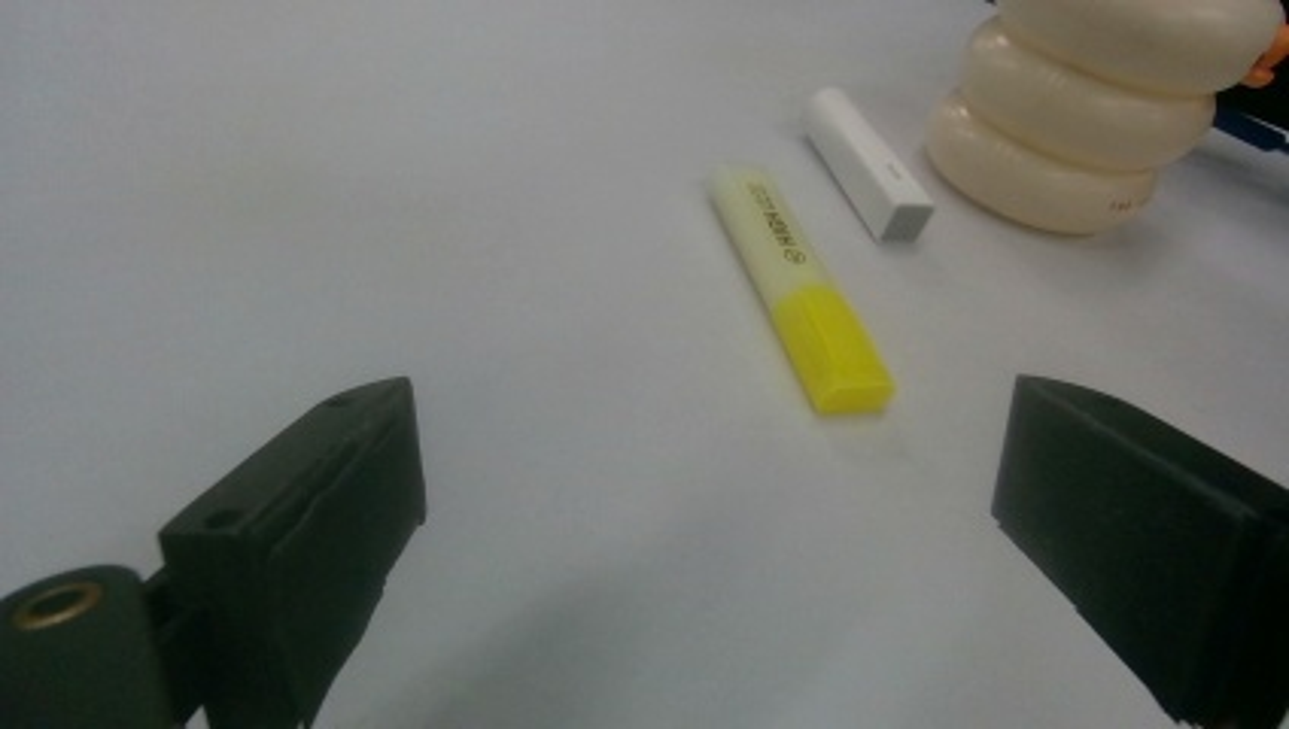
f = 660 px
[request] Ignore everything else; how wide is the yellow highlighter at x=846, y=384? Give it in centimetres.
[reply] 2.2cm.
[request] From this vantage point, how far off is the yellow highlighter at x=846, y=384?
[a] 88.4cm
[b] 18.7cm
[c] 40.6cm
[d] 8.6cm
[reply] b
